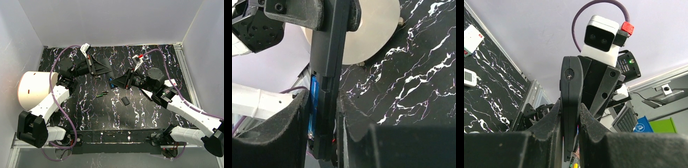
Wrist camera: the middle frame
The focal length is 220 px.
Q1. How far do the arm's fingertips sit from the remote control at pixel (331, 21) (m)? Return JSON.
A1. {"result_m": 0.055}

